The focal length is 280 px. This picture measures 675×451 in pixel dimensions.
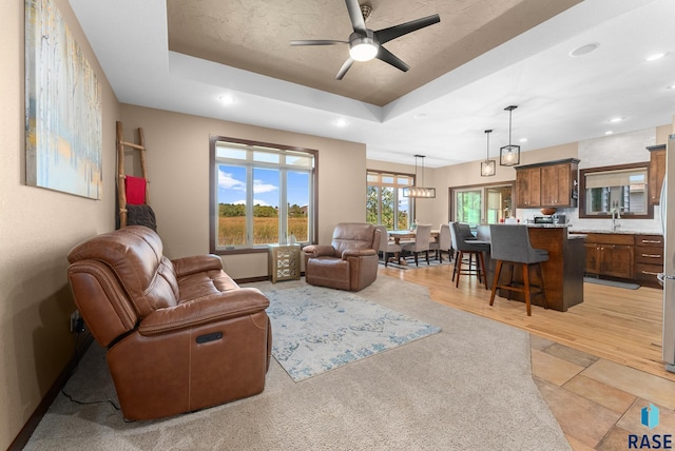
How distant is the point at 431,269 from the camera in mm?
6121

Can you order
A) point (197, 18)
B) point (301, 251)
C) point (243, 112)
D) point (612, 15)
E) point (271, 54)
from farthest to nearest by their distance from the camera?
point (301, 251), point (243, 112), point (271, 54), point (197, 18), point (612, 15)

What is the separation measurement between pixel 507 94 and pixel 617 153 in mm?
3528

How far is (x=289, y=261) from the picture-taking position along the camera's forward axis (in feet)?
16.1

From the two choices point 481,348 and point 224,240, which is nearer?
point 481,348

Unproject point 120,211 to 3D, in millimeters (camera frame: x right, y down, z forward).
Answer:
(-2646, -174, 3449)

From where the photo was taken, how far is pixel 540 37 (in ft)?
8.67

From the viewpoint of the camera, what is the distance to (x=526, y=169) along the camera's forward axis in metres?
6.28

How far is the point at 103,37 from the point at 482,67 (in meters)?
3.72

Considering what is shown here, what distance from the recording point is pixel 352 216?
5.96 metres

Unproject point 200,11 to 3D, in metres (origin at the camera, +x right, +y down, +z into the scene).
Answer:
(-1.25, -1.96, 2.58)

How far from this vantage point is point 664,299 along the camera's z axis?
2.13 meters

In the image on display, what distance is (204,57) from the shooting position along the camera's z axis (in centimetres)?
334

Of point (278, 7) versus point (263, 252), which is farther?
point (263, 252)

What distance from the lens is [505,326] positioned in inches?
115

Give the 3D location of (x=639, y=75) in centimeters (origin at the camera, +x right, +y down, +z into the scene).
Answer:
(332, -165, 311)

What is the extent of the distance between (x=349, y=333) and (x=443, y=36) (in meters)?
3.16

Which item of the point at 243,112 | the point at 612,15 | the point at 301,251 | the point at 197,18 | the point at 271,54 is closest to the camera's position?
the point at 612,15

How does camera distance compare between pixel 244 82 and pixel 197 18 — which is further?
pixel 244 82

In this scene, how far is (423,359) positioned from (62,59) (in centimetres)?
328

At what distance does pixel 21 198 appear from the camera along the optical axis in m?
1.39

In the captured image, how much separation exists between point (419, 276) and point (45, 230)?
16.4ft

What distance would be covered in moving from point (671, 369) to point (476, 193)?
262 inches
